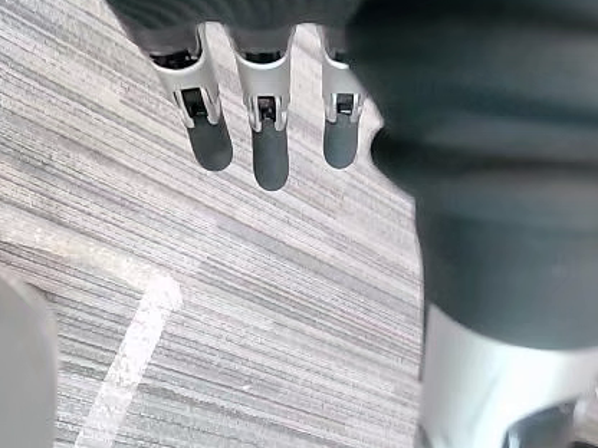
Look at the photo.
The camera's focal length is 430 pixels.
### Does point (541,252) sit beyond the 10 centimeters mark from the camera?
no

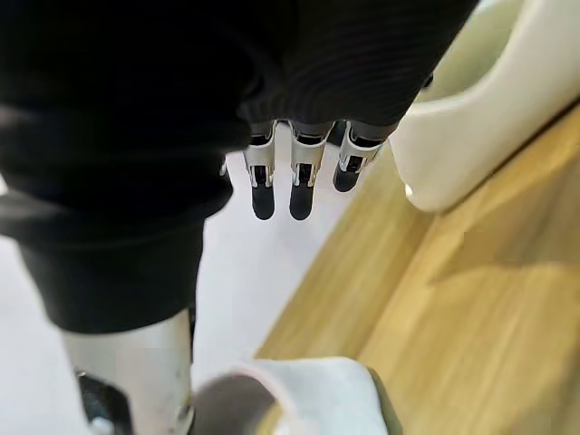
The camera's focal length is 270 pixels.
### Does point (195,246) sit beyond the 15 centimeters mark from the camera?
no

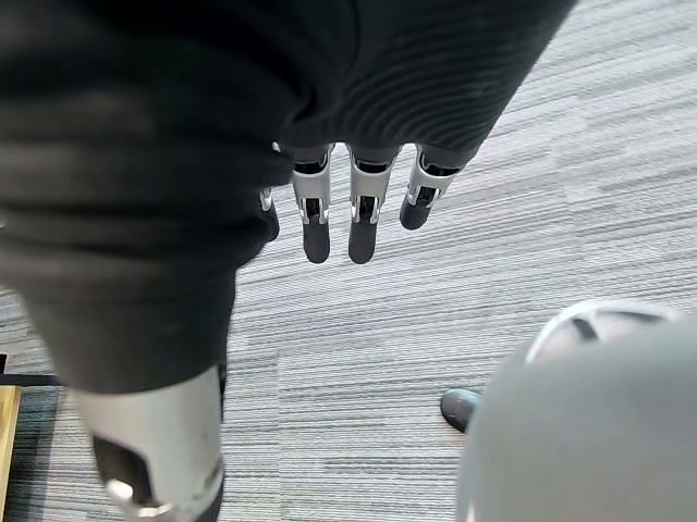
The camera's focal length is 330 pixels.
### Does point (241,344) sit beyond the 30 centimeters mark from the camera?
yes

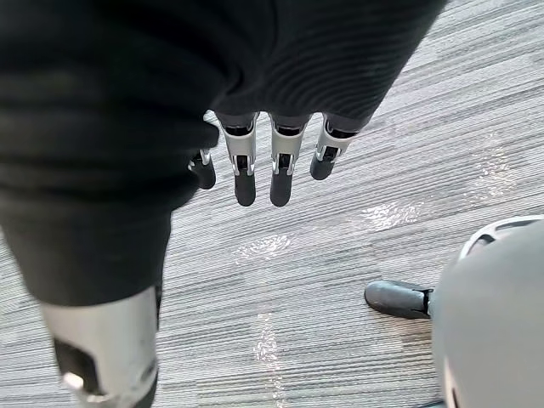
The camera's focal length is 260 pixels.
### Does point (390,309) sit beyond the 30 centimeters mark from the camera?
yes

